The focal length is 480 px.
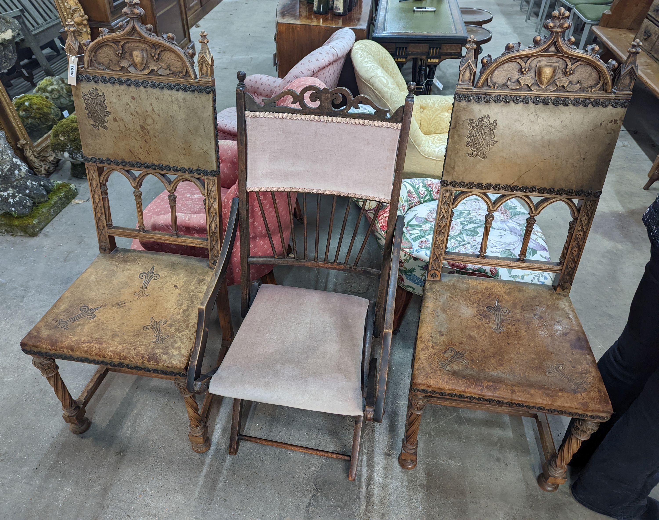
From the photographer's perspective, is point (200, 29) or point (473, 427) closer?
point (473, 427)

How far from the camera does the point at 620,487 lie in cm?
151

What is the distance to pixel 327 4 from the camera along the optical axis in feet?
12.2

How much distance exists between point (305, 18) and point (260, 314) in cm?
284

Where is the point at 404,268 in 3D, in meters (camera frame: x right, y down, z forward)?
(0.32, 0.04, 2.03)

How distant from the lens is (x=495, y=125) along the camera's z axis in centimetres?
149

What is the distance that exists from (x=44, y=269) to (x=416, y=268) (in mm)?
1927

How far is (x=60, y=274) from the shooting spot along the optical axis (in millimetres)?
2496

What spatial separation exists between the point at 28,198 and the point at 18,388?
133cm

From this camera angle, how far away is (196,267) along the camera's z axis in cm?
179

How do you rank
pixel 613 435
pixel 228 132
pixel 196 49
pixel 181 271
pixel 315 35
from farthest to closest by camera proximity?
pixel 196 49, pixel 315 35, pixel 228 132, pixel 181 271, pixel 613 435

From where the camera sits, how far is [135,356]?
1478 millimetres

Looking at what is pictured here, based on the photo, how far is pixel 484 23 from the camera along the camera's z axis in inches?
182

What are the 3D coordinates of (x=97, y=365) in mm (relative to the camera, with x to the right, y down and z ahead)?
(-983, 448, 2043)

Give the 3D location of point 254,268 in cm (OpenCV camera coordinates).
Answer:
(-31, 3, 202)

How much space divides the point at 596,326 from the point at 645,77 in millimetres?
2158

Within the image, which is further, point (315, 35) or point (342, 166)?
point (315, 35)

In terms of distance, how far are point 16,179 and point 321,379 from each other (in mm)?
2366

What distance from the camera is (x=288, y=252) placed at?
8.17 ft

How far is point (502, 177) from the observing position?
61.8 inches

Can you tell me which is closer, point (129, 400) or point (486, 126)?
point (486, 126)

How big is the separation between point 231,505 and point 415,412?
2.31 ft

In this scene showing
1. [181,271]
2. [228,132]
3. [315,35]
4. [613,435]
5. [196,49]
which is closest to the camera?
[613,435]
